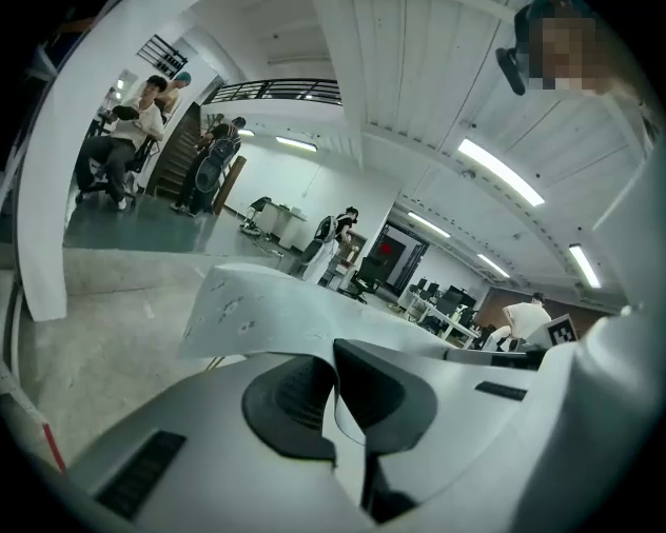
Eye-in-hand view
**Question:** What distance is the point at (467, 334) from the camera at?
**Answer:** 7.0ft.

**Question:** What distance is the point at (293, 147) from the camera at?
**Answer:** 12.0ft.

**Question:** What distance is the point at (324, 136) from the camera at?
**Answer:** 9.6ft.

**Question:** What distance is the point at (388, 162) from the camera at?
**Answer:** 9.3ft.

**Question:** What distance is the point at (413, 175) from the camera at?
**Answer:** 9.2ft.

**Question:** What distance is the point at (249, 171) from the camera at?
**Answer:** 12.9ft.

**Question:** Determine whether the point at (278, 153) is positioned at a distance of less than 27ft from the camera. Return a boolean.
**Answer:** True

